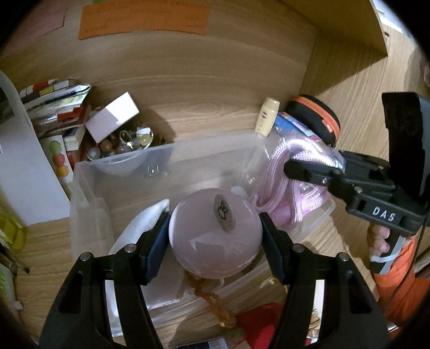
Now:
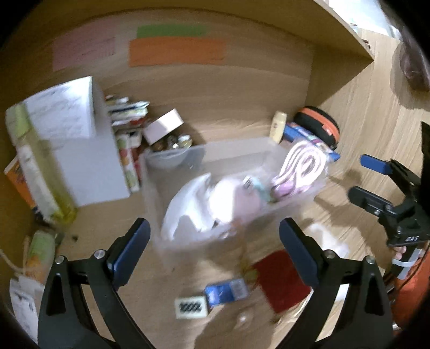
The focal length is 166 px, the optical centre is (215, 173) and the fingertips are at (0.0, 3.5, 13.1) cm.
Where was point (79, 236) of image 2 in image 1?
[31, 268]
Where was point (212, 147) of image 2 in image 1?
[180, 145]
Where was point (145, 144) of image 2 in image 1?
[91, 142]
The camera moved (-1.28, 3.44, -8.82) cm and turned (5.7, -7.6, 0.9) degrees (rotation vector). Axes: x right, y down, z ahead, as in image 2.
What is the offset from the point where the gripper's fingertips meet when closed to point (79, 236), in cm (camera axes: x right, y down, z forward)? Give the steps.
Match in image 1: (31, 268)
Lens distortion: too large to triangulate
Depth by eye: about 18.4 cm
Right of the camera: about -21.7 cm
Down from the camera: about 10.1 cm
From the fingertips = (right, down, depth) - fingertips = (-21.7, 10.1, 18.4) - (0.0, 3.5, 13.1) = (-21.7, 6.6, 5.3) cm
Would the fingertips close on that exact spot? no
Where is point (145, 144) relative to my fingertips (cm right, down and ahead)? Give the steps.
Match in image 1: (91, 142)
Lens distortion: too large to triangulate
Depth by eye: about 28.5 cm
Right of the camera: about -13.0 cm
Down from the camera: about -5.6 cm
From the fingertips = (right, down, depth) - fingertips = (-13.0, -5.6, 28.5) - (0.0, 3.5, 13.1) = (-13.0, -9.1, 15.4) cm
Would the fingertips close on that exact spot? no
